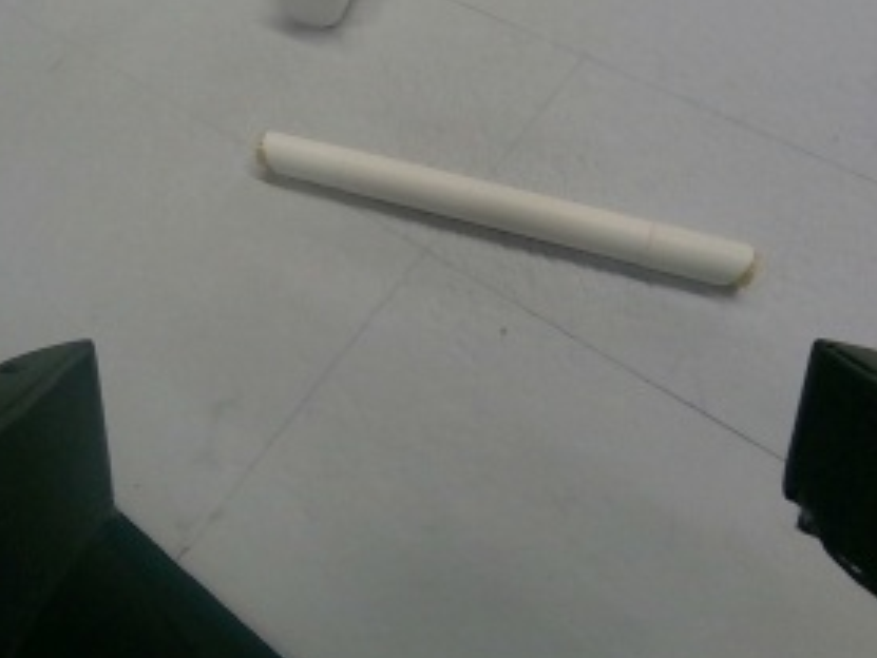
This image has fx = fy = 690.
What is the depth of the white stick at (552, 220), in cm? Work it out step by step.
Real size ≈ 14.7 cm
Edges: (261, 148), (756, 271)
Size in pixels = √((756 - 261)² + (271 - 148)²) = 510 px
Depth = focal length × real size / size in pixels = 690 × 14.7 / 510 = 19.9 cm
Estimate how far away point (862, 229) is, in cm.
19.7
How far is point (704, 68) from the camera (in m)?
0.226
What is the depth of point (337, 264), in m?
0.207
